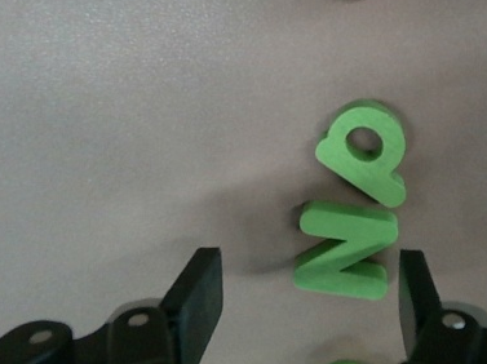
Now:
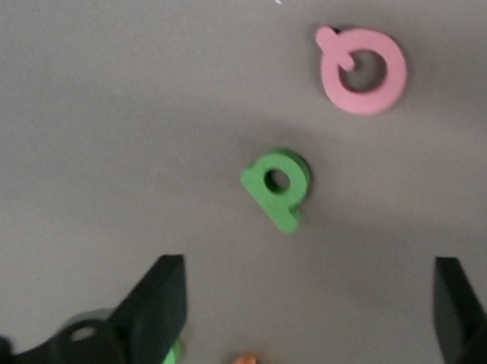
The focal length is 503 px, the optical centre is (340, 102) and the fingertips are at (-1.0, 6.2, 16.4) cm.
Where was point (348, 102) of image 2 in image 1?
out of view
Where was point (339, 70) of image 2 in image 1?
out of view
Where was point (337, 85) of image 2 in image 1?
out of view
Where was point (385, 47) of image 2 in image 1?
out of view
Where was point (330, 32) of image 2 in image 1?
out of view
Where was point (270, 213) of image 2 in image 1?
[368, 189]
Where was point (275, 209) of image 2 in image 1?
[372, 181]
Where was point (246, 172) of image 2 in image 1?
[321, 144]
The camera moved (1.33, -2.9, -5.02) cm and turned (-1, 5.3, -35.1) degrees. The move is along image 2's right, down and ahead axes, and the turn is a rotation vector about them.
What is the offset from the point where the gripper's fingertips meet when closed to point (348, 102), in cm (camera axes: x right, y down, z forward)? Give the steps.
Same point in image 1: out of view, so can't triangulate
Estimated depth ≈ 19.2 cm
Right of the camera = (x − centre x) × depth ÷ focal length = (348 − 340) × 19.2 ÷ 503 = 0.3 cm
Down from the camera = (y − centre y) × depth ÷ focal length = (102 − 102) × 19.2 ÷ 503 = 0.0 cm
From the fingertips = (right, down, depth) − fingertips = (0.3, 0.0, 19.2) − (-1.0, 6.2, 16.4) = (1.3, -6.2, 2.8) cm
Between the fingers? no
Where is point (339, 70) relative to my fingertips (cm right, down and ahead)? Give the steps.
Same point in image 1: out of view, so can't triangulate
Estimated depth ≈ 19.1 cm
Right of the camera = (x − centre x) × depth ÷ focal length = (339 − 340) × 19.1 ÷ 503 = 0.0 cm
Down from the camera = (y − centre y) × depth ÷ focal length = (70 − 102) × 19.1 ÷ 503 = -1.2 cm
From the fingertips = (right, down, depth) − fingertips = (0.0, -1.2, 19.1) − (-1.0, 6.2, 16.4) = (1.0, -7.4, 2.7) cm
Between the fingers? no
